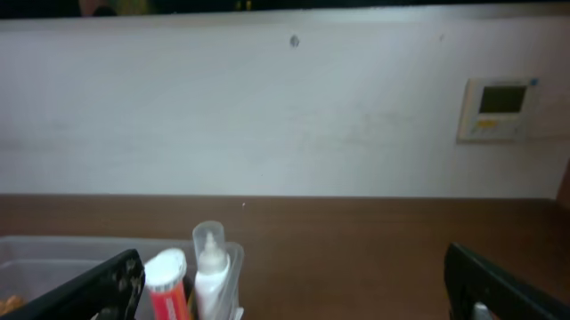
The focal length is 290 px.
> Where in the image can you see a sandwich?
I don't see any sandwich in this image.
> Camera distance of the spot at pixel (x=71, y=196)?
The range from the camera to the spot at pixel (x=71, y=196) is 69.0cm.
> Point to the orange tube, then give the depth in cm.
(x=165, y=286), 23.2cm
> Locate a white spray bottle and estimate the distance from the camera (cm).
(x=211, y=268), 29.1cm
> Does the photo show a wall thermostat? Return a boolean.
true
